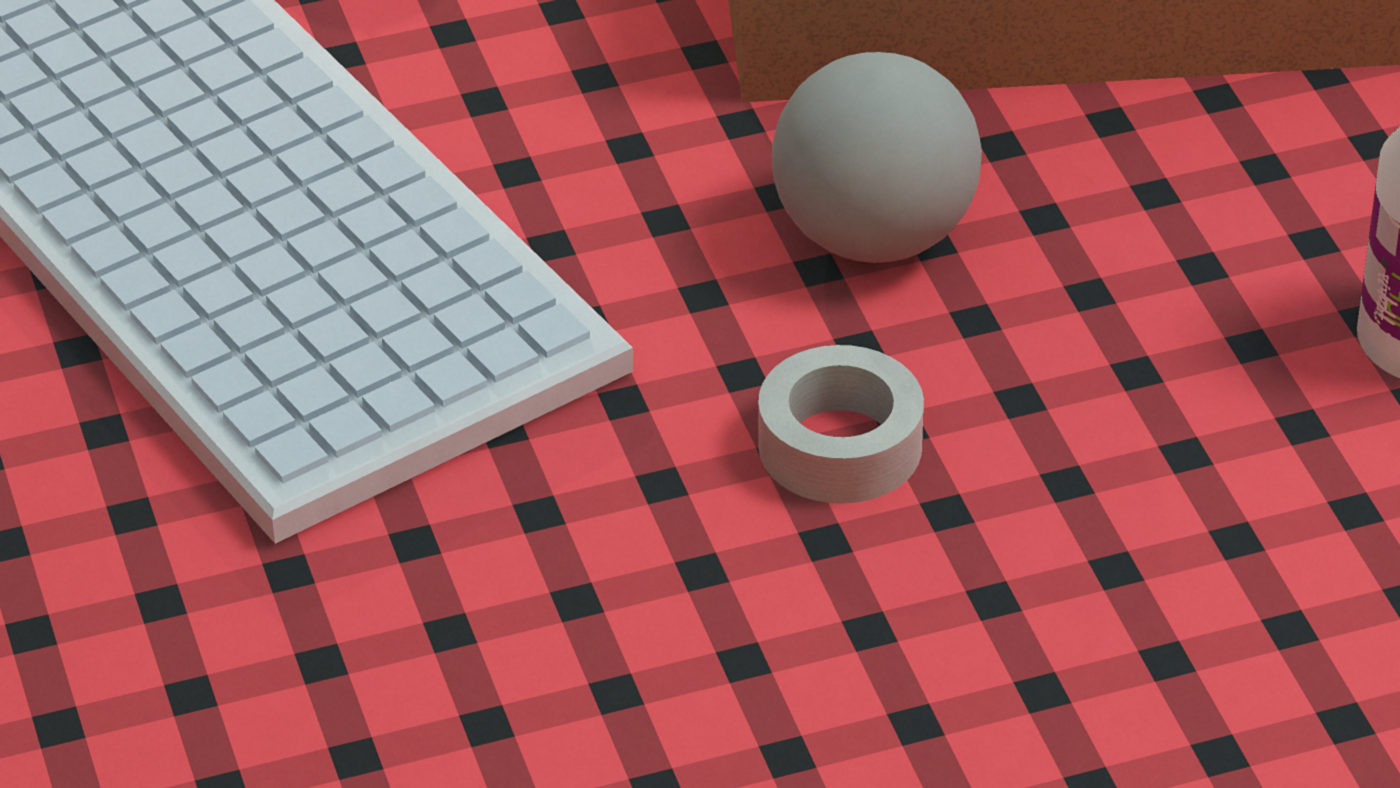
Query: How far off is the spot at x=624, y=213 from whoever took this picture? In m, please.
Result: approx. 1.38 m
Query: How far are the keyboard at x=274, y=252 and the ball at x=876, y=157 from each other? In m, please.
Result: approx. 0.19 m
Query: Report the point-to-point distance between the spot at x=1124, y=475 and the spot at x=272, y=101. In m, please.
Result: approx. 0.31 m
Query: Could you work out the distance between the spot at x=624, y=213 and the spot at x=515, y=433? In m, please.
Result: approx. 0.11 m
